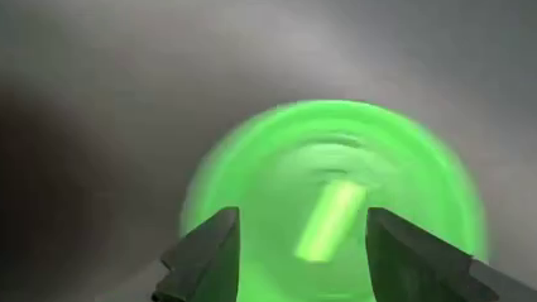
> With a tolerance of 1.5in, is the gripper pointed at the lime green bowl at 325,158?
Yes
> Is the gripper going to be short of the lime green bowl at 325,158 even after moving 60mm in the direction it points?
Yes
